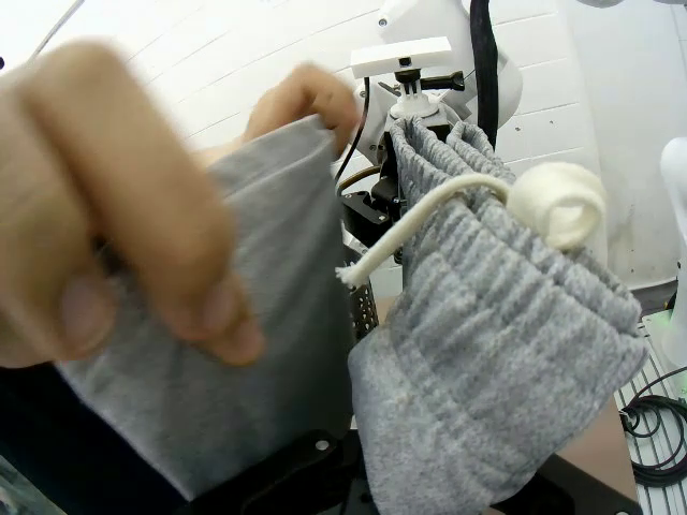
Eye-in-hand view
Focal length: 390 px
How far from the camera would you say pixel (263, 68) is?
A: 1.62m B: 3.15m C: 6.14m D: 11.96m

A

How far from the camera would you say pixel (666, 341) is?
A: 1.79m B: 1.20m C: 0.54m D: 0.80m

C

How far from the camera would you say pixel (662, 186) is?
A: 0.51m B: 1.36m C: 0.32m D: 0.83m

B

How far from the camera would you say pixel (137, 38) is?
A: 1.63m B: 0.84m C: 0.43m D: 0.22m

A

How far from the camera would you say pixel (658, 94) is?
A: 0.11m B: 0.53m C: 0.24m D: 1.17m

D

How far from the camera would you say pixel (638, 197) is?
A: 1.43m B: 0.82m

A

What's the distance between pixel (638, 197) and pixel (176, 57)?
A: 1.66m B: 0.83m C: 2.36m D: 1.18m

C

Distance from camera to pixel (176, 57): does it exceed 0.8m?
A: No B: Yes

B

